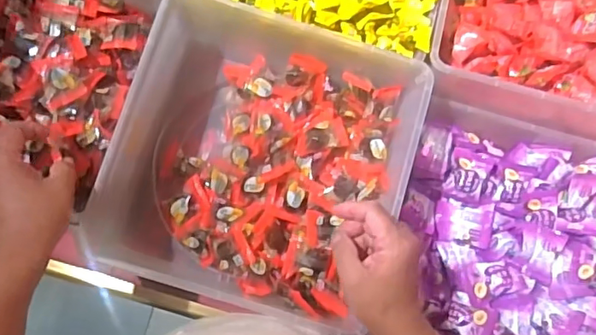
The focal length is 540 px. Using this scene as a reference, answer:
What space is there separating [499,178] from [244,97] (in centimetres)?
32.8

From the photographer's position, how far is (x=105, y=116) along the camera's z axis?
0.591 m

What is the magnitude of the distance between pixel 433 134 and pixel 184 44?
1.054ft

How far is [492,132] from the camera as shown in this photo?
67.9cm

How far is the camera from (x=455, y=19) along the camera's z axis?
2.142ft

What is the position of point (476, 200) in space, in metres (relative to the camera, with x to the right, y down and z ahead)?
(0.214, 0.040, 0.659)

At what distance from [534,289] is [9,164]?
0.572 metres

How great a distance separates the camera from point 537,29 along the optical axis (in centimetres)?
65.8

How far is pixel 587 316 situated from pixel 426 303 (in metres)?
0.178

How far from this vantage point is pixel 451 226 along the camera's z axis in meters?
0.659

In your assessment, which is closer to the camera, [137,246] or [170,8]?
[170,8]

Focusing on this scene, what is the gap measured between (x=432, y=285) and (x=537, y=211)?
15.6cm

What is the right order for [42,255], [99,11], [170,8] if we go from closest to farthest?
[42,255]
[170,8]
[99,11]

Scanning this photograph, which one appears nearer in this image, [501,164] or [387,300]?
[387,300]

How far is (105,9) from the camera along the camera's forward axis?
0.617 meters

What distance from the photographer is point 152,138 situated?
0.625 meters

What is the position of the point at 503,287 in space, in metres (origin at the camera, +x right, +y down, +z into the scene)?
(0.235, 0.138, 0.631)

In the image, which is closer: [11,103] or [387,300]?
[387,300]

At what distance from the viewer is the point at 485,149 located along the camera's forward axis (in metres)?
0.686

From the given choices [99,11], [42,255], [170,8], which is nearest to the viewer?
[42,255]

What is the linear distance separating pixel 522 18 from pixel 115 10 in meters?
0.491

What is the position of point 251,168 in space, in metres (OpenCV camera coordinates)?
(-0.056, 0.002, 0.639)

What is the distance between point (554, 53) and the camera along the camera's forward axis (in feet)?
2.128
